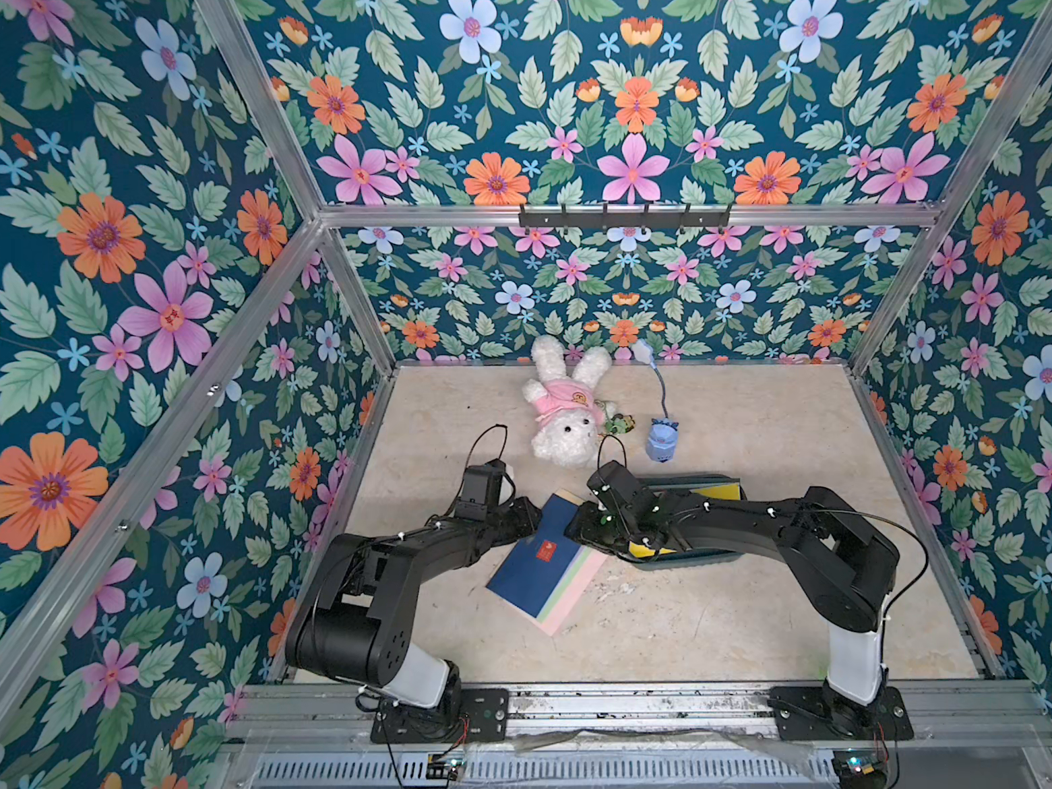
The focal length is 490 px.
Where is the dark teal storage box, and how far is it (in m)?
(685, 484), 0.922 m
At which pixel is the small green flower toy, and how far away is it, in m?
(623, 424), 1.084 m
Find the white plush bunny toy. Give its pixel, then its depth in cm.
(569, 416), 99.0 cm
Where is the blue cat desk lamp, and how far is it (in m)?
(662, 436), 0.986 m
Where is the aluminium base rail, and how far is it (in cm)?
(277, 737), 74.3 cm
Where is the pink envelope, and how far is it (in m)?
(593, 563), 0.905 m
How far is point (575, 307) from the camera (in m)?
1.135
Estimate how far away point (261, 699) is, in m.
0.782
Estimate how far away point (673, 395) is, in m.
1.153
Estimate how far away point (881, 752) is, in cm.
71.9
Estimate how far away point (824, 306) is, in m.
1.144
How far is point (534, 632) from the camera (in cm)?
83.5
